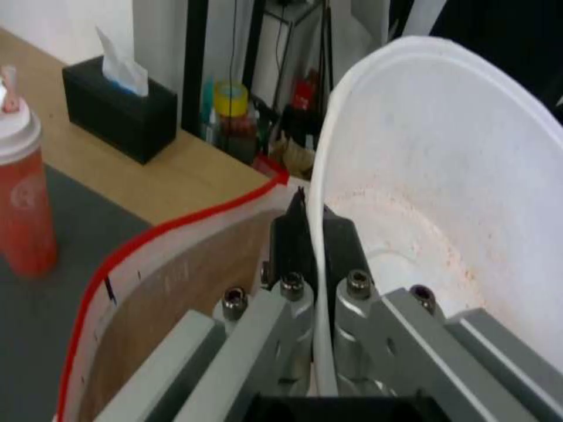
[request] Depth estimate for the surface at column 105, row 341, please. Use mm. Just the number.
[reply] 178
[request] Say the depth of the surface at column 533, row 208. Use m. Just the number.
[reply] 0.182
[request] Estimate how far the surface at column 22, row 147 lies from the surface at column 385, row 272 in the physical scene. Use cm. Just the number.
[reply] 40.3
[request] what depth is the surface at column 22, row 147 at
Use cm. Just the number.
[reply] 32.5
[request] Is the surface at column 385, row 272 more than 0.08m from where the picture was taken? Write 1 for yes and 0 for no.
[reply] 1
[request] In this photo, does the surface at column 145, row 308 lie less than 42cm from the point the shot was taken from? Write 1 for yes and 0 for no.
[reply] 1
